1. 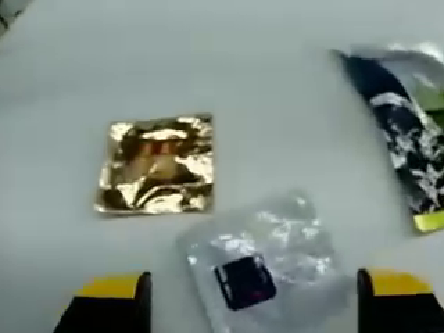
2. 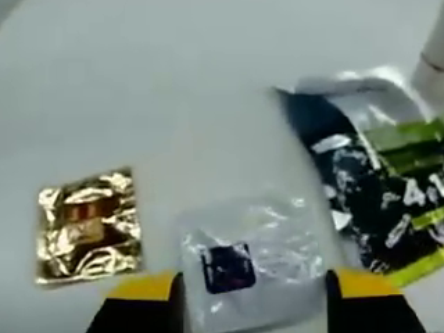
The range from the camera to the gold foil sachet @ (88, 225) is 148 mm.
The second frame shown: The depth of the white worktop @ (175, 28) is 261 mm.
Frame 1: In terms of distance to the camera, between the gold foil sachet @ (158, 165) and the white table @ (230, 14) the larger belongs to the white table.
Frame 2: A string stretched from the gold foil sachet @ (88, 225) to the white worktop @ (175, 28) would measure 203 mm.
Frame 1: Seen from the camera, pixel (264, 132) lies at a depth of 166 mm.
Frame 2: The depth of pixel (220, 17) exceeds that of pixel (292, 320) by 154 mm.
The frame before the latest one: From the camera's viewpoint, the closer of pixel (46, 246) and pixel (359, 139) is pixel (46, 246).
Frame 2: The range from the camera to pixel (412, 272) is 121 mm.
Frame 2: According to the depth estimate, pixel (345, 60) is 223 mm from the camera.
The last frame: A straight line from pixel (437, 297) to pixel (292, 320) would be 80 mm long.
